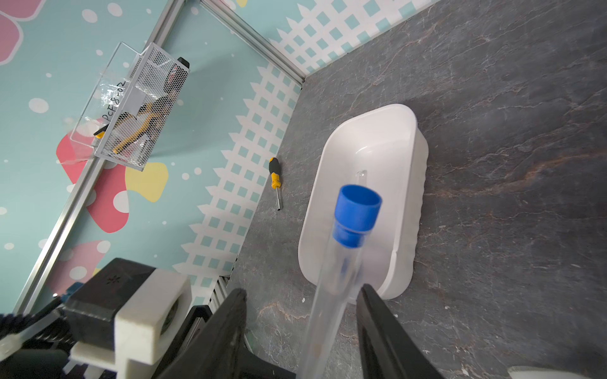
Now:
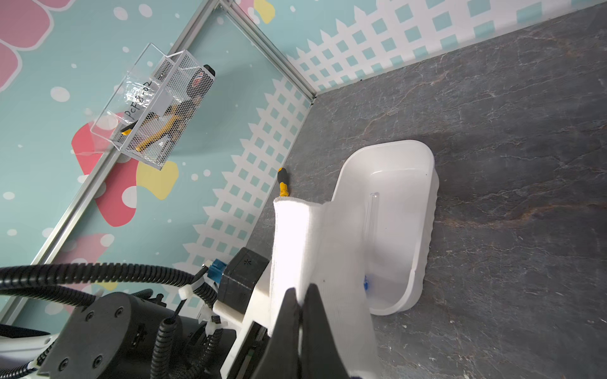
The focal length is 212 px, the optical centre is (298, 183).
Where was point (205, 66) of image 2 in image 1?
[178, 59]
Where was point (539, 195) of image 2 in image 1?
[547, 147]
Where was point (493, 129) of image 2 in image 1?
[489, 78]
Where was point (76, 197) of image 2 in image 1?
[66, 206]
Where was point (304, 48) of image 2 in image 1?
[285, 28]
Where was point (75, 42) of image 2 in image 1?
[46, 51]
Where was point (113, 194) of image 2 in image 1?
[104, 200]
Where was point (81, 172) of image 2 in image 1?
[69, 181]
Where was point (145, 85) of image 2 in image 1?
[119, 86]
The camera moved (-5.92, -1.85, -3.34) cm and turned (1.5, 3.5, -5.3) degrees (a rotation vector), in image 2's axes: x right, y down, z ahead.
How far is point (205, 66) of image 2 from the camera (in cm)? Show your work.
Match in image 1: (178, 59)
Lens distortion: small, but non-square pixels can throw off triangulation
Depth by eye ≈ 52.7 cm
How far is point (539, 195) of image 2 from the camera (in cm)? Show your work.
Match in image 1: (547, 147)
Lens distortion: small
Without the rotation = (547, 147) rotated by (-1.5, -3.5, 5.3) degrees = (519, 176)
Shift in x = 519 - 539 = -20 px
Pixels from centre = 519 - 298 = 221 px
Depth = (focal length × move right - pixels from centre × move ahead) / shift = (212 × (-5.92) - 221 × (-3.34)) / (-20) = (-1255.04 - (-738.14)) / (-20) = -516.9 / (-20) = 25.8 cm
